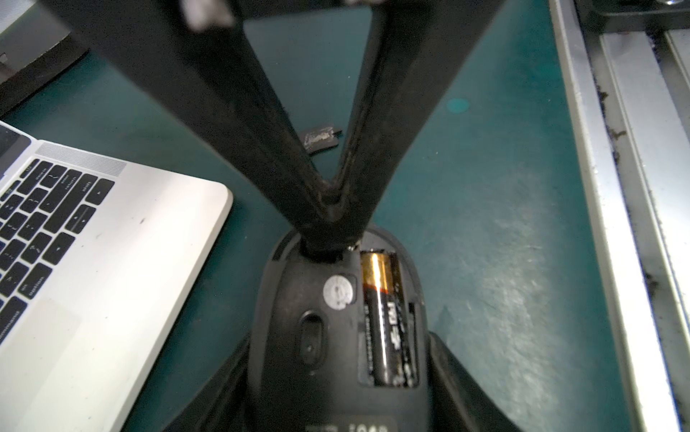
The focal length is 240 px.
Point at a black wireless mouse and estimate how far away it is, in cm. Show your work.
Location: (317, 328)
Edge pixels: (251, 334), (426, 328)
Size in the image = √((426 - 251)² + (334 - 328)²) = 175 px
Physical size ≈ 5.3 cm
Depth = focal length × physical size / size in the image = 240 × 5.3 / 175 = 7.3 cm
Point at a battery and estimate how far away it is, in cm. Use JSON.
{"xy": [385, 317], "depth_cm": 7.3}
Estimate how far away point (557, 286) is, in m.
0.097
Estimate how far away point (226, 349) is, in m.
0.111
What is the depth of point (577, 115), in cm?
12.5
